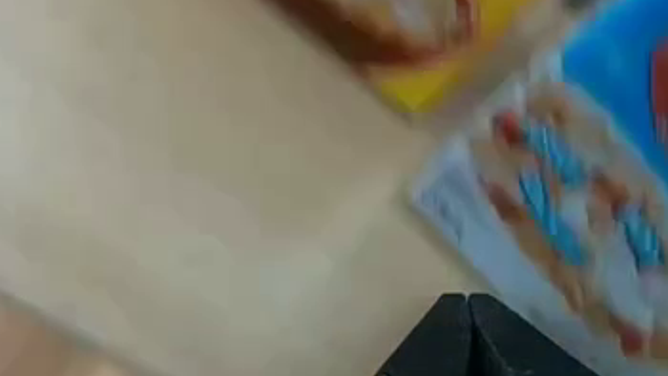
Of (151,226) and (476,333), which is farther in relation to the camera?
(151,226)

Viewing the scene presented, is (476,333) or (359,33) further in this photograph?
(359,33)

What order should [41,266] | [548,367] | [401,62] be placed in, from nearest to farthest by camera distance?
[548,367], [41,266], [401,62]

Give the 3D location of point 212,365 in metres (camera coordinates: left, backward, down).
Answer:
(0.019, -0.102, 0.029)

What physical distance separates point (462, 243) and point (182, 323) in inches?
2.11

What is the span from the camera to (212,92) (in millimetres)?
119

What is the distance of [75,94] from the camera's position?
0.364ft

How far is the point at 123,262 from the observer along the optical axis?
0.340ft

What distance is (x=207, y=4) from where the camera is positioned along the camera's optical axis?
125mm

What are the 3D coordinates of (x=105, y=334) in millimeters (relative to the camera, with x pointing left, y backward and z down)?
(35, -99, 23)

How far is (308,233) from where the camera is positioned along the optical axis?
0.114 meters

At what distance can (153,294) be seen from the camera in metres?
0.103

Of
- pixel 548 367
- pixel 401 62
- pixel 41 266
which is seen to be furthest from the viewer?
pixel 401 62

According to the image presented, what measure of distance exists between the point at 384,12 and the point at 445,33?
1.2 cm

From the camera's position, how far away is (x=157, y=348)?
0.329 ft

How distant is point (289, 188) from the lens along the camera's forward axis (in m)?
0.117

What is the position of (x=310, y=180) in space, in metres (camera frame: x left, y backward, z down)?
(0.004, -0.119, -0.001)

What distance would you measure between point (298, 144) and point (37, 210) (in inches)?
1.77

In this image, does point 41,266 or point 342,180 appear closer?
point 41,266

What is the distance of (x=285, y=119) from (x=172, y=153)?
2.2cm

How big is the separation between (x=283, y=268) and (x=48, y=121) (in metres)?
0.045

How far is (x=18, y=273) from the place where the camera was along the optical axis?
0.099m

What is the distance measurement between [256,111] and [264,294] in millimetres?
35
